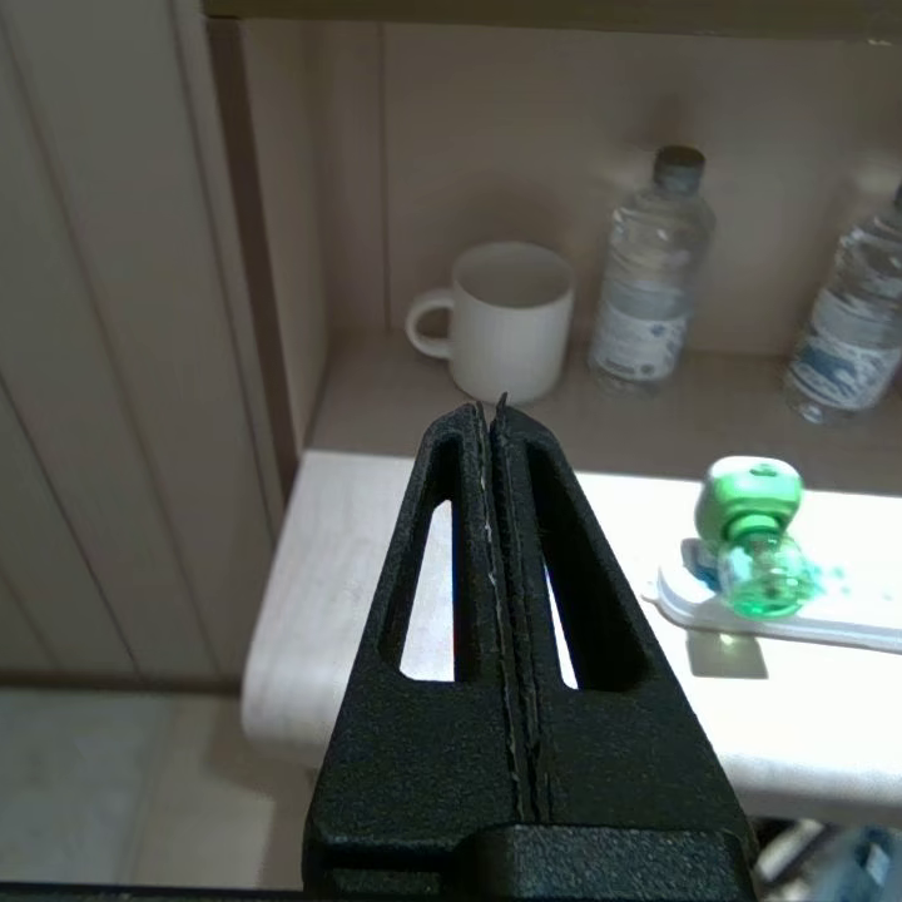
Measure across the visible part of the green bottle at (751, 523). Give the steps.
Actual size ≈ 8.7 cm
Edges: (741, 456), (765, 617)
Size in pixels = √((765 - 741)² + (617 - 456)²) = 163 px
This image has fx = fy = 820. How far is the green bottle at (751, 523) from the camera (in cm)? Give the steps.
Depth = focal length · actual size / size in pixels = 820 · 8.7 / 163 = 43.8 cm
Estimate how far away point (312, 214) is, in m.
0.561
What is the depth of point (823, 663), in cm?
47.7
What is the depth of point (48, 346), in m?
0.760
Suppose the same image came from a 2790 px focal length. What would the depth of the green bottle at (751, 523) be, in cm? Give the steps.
Depth = focal length · actual size / size in pixels = 2790 · 8.7 / 163 = 148.9 cm
